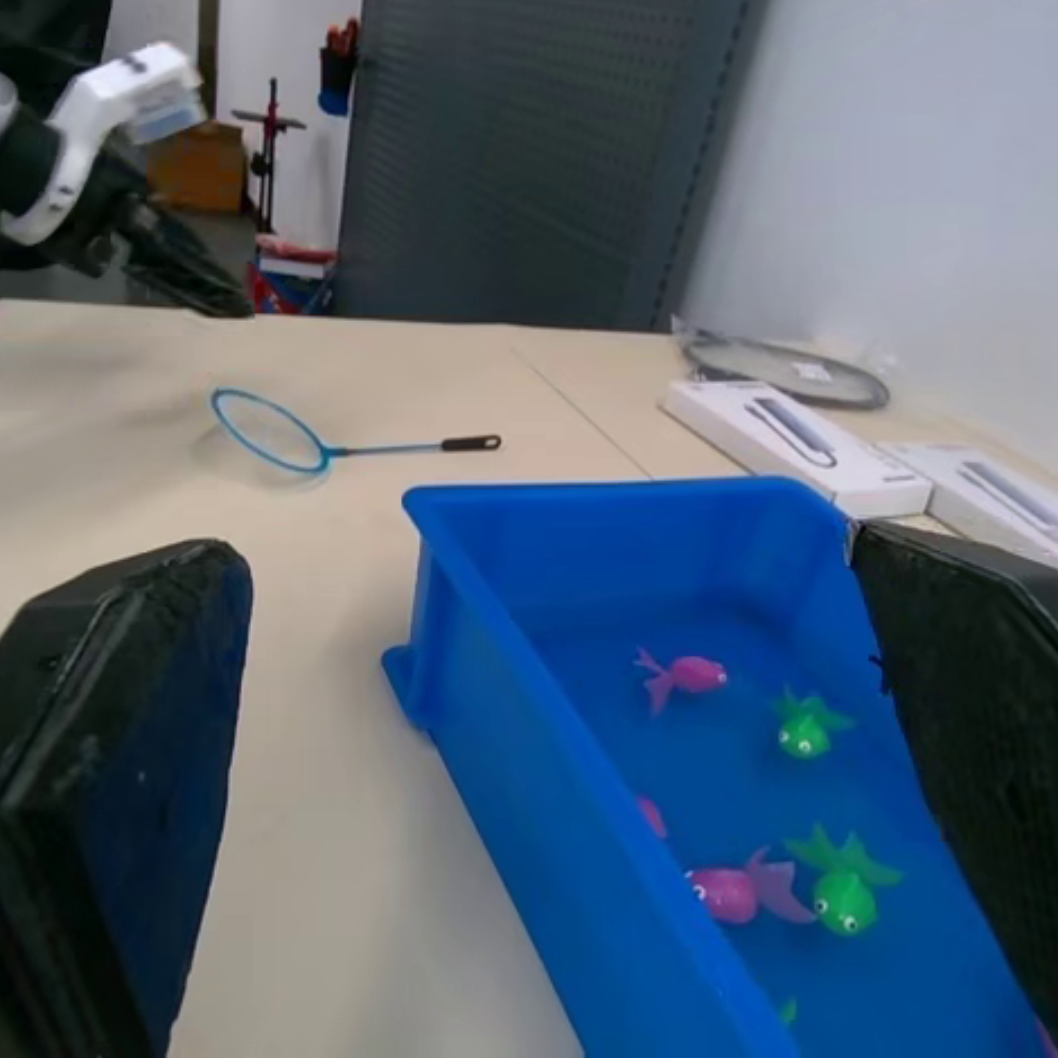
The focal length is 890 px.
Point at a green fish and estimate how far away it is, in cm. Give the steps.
Position in the image: (847, 905)
Edge pixels: (795, 842), (876, 910)
Apparent size = √((876 - 795)² + (910 - 842)²) = 106 px
True size ≈ 3.2 cm
Distance = focal length · true size / apparent size = 890 · 3.2 / 106 = 26.9 cm
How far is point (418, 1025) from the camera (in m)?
0.234
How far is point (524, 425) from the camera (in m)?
0.617
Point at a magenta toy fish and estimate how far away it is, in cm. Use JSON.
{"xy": [695, 675], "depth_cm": 35.9}
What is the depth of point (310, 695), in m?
0.330
